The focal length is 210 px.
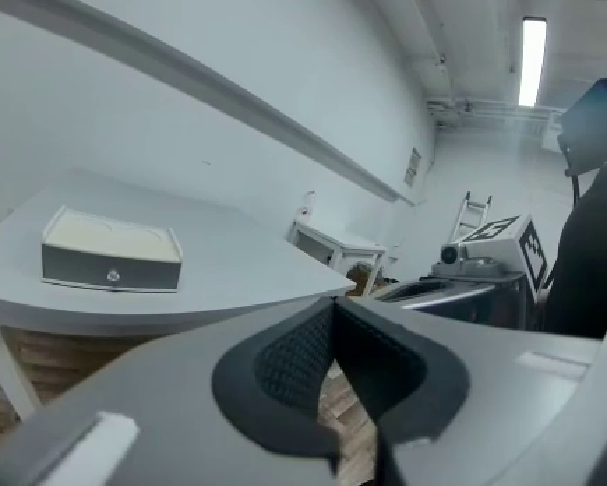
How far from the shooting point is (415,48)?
58.72 inches

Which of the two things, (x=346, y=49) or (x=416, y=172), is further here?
(x=416, y=172)

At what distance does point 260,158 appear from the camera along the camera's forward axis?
1.39 metres

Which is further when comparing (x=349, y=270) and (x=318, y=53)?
(x=349, y=270)

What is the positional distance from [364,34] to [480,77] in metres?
1.71

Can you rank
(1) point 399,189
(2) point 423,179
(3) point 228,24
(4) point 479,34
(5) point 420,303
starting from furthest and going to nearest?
(2) point 423,179, (1) point 399,189, (4) point 479,34, (3) point 228,24, (5) point 420,303

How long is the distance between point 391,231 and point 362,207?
99.8 centimetres

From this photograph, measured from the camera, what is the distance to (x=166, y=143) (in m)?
1.01

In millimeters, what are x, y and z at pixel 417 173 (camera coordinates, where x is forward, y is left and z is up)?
(2816, -1764, 1031)

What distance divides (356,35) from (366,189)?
1589 mm

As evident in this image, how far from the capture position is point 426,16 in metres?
1.02

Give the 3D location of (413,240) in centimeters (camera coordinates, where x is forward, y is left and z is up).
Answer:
(318.7, -179.9, -1.6)

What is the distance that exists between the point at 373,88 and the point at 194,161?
67.35 inches

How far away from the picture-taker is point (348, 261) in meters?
2.64

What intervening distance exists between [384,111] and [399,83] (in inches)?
20.27

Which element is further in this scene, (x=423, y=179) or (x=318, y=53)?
(x=423, y=179)

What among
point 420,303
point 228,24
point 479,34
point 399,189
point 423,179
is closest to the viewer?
point 420,303

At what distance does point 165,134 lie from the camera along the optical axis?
98.3cm

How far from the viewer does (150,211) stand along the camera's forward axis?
0.72m

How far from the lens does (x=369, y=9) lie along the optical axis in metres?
1.14

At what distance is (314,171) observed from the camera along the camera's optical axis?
171.7cm

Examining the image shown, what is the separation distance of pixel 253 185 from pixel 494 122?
3.63 m

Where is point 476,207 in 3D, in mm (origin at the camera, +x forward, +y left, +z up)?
(2498, -2586, 436)
